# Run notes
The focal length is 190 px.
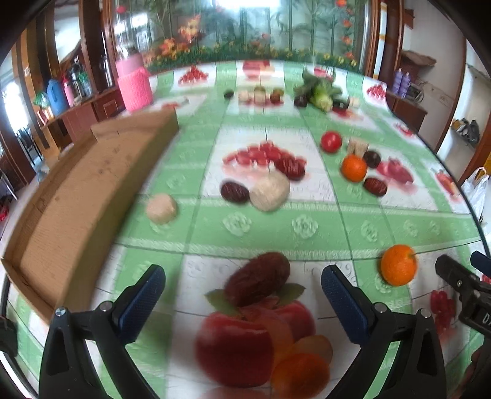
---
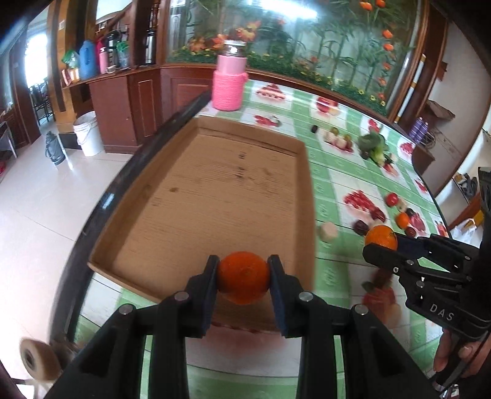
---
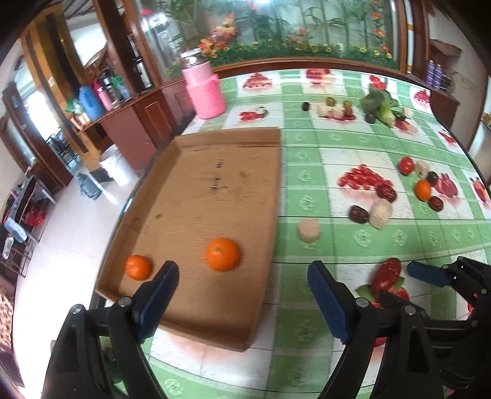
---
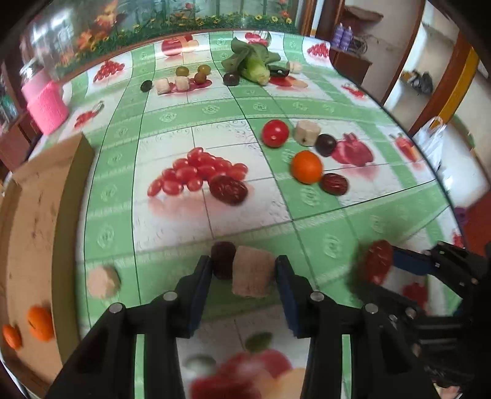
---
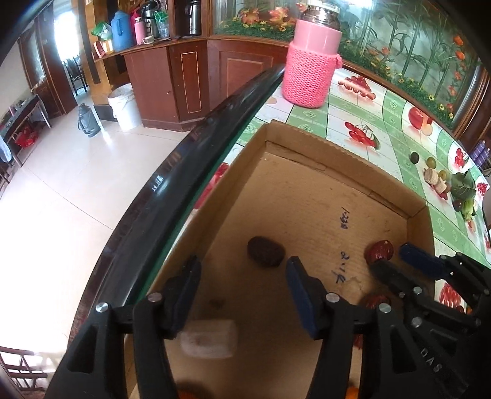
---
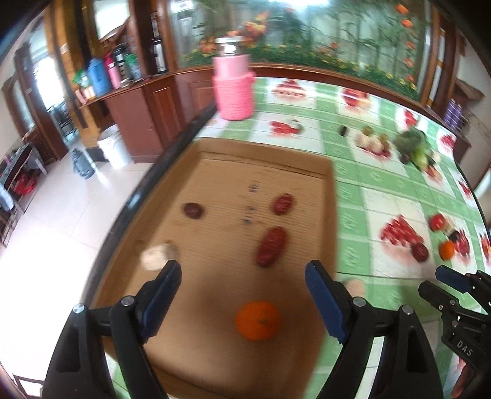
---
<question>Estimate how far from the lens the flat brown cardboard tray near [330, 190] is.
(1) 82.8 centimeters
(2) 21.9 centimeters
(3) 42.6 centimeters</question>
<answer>2</answer>
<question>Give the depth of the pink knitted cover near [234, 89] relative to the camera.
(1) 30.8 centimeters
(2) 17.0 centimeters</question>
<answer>1</answer>
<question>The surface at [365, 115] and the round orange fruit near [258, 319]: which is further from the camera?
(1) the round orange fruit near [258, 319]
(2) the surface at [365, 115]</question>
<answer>2</answer>
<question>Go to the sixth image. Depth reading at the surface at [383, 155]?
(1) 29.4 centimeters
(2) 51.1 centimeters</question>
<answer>1</answer>
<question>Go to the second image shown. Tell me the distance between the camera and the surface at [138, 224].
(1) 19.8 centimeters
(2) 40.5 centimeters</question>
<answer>1</answer>
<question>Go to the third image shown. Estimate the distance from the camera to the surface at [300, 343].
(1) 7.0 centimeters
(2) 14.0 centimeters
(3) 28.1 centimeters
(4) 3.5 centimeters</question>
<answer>2</answer>
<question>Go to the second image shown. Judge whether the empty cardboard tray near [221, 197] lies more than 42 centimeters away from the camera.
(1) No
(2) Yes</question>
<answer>1</answer>
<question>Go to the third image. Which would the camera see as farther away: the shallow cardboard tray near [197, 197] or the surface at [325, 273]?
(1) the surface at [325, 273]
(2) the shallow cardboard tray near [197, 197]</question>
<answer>2</answer>
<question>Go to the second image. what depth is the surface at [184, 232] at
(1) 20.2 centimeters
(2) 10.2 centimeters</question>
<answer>1</answer>
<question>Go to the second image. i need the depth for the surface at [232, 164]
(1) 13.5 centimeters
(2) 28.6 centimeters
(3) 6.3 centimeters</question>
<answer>2</answer>
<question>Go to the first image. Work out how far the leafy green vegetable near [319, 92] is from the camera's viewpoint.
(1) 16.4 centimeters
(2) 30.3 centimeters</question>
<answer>2</answer>
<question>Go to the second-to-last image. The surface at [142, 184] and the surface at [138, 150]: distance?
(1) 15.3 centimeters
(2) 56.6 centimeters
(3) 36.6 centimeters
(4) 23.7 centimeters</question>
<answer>3</answer>
